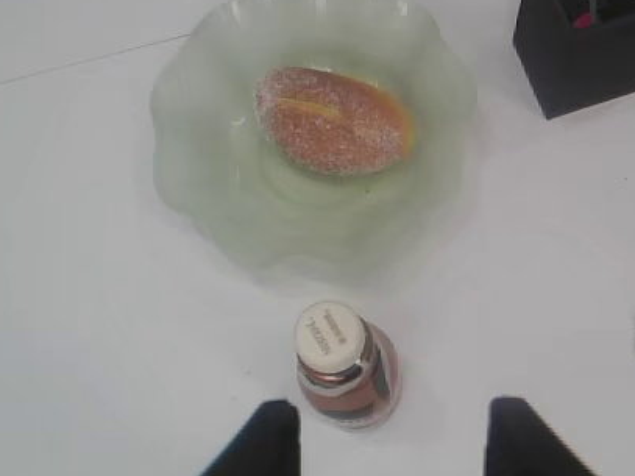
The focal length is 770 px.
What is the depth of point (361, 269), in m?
0.528
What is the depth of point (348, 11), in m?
0.547
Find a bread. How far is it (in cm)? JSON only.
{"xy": [337, 125], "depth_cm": 49.9}
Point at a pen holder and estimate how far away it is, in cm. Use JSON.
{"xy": [587, 66], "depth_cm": 49.9}
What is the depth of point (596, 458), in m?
0.480
